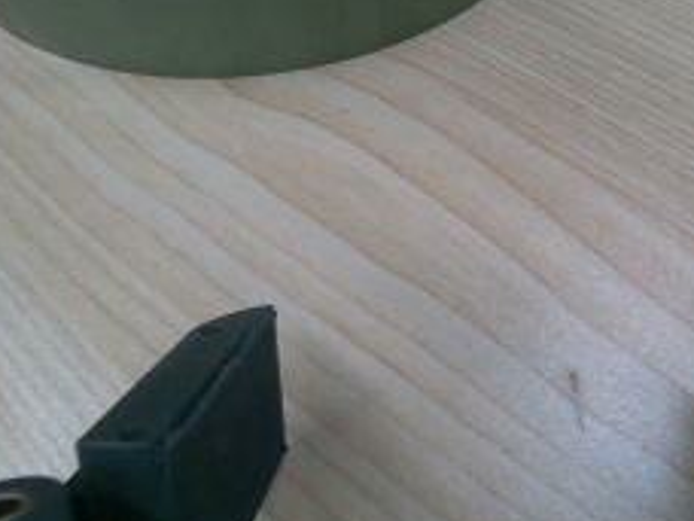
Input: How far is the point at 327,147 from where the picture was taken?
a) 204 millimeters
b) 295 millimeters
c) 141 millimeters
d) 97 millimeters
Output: c
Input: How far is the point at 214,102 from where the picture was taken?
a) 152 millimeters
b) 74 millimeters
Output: a
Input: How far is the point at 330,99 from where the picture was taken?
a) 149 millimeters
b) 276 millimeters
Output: a
